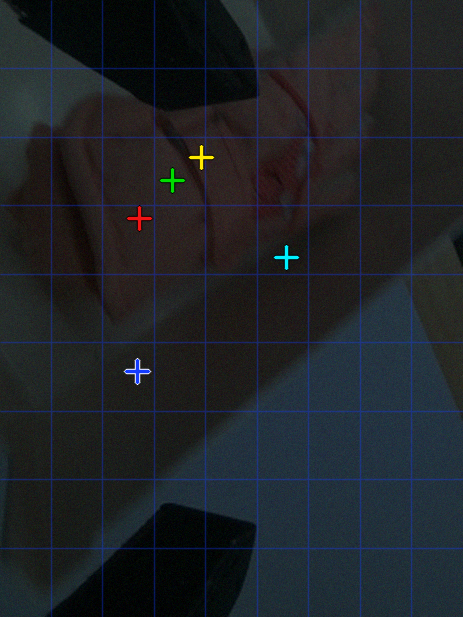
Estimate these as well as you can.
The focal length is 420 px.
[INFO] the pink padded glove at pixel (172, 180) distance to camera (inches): 6.0
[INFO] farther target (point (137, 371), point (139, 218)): point (137, 371)
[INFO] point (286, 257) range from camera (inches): 10.2
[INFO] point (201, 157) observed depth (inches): 6.1
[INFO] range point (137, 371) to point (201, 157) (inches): 4.5
